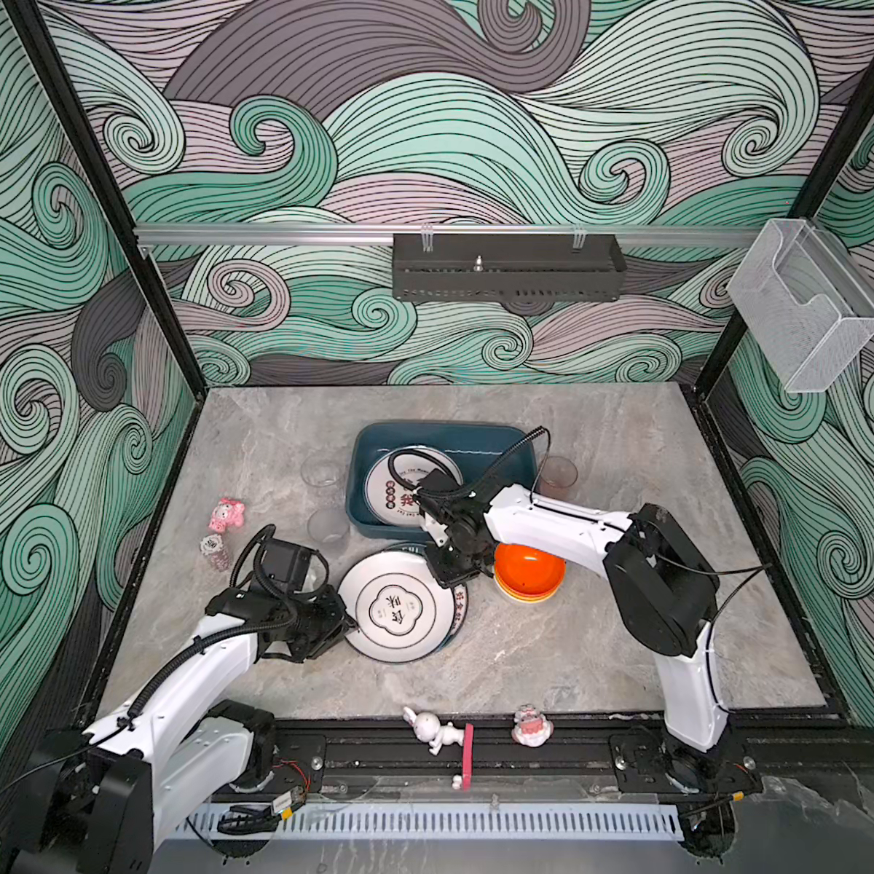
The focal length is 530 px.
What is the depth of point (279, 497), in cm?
105.4
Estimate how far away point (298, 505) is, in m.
1.037
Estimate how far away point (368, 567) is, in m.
0.920
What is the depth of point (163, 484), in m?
1.128
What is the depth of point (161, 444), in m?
1.126
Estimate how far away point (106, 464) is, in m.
0.936
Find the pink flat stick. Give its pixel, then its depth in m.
(468, 730), 0.739 m
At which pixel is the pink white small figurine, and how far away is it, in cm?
(532, 727), 74.9 cm
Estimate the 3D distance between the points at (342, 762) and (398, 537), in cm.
36.7
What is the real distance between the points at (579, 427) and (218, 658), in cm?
87.8
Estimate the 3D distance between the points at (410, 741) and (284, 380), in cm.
83.4
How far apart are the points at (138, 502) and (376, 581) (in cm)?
50.5
